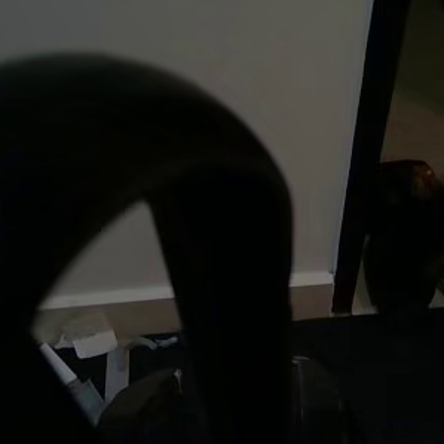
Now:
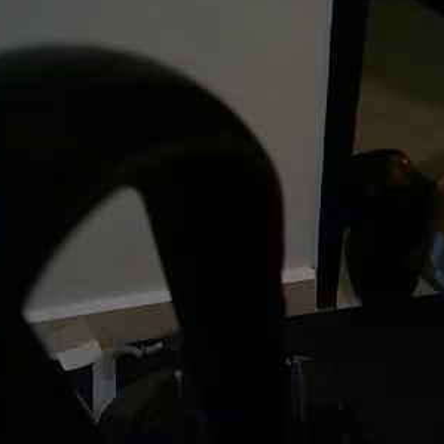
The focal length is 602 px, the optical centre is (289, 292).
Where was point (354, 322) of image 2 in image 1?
[368, 329]
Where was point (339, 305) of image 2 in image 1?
[354, 311]
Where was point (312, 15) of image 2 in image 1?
[350, 23]
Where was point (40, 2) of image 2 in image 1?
out of view
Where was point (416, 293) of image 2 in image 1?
[432, 304]
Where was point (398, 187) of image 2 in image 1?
[421, 198]
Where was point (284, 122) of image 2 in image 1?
[314, 126]
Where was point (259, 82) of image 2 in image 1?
[292, 85]
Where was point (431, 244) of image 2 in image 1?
out of view
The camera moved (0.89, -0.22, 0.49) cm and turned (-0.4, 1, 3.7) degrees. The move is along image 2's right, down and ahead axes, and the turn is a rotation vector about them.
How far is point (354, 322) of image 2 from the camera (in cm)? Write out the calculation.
Match in image 1: (368, 329)
Lens distortion: small
Corrected for the turn = (368, 329) rotated by (0.4, -1, -3.7) degrees = (359, 320)
Shift in x = 359 - 354 = 5 px, too small to triangulate
Depth by eye ≈ 85.9 cm
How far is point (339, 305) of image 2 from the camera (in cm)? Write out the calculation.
Match in image 1: (354, 311)
Lens distortion: small
Corrected for the turn = (354, 311) rotated by (0.4, -1, -3.7) degrees = (344, 303)
Shift in x = 344 - 339 = 5 px, too small to triangulate
Depth by eye ≈ 87.8 cm
